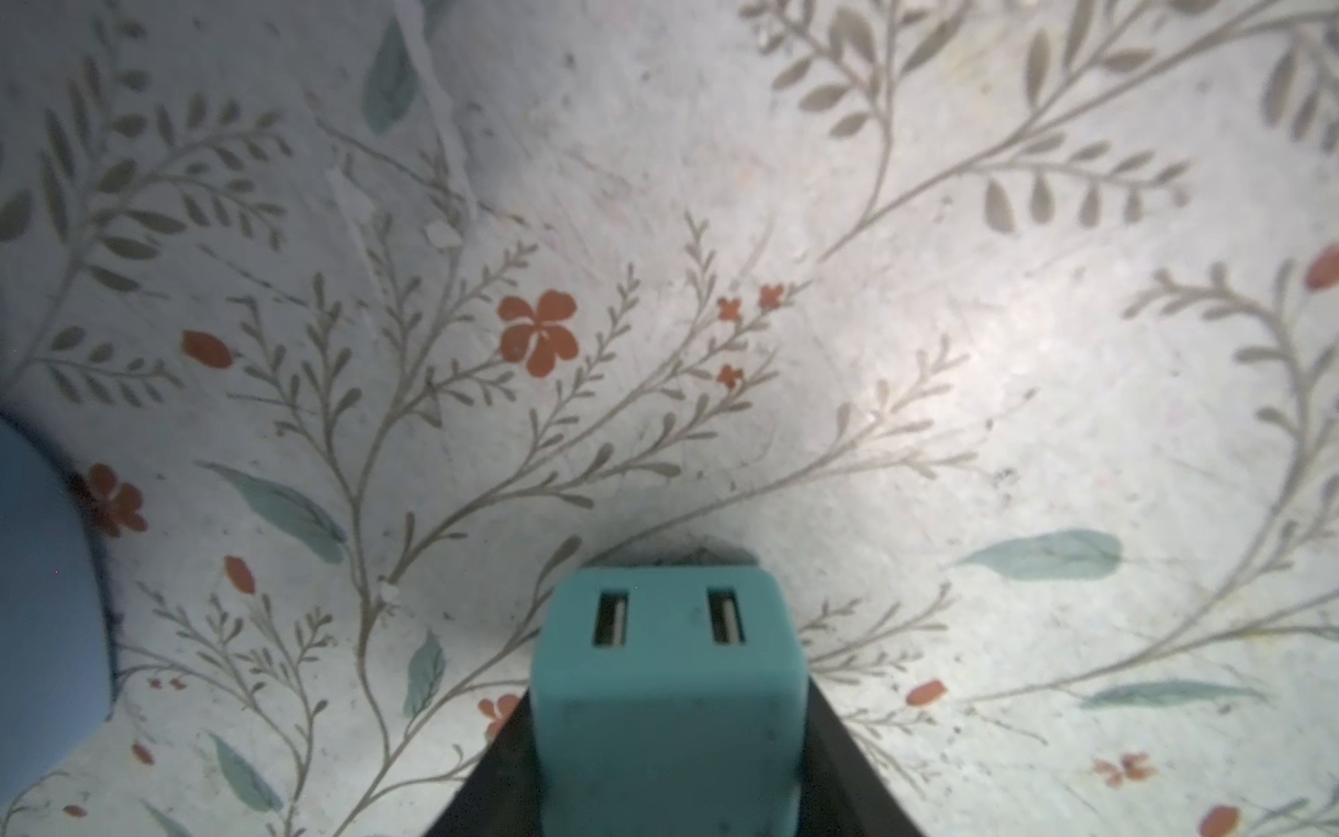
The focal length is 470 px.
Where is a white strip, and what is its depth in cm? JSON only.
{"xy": [443, 109], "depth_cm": 6.7}
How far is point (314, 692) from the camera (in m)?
0.116
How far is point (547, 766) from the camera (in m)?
0.071
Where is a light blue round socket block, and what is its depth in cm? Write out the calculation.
Pixel: (685, 687)
Edge pixels: (531, 701), (806, 701)
Size in the image = 806 - 531 = 275 px
Actual size ≈ 4.0 cm
Distance = focal length · actual size / size in the image = 470 · 4.0 / 275 = 6.8 cm
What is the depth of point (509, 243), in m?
0.073
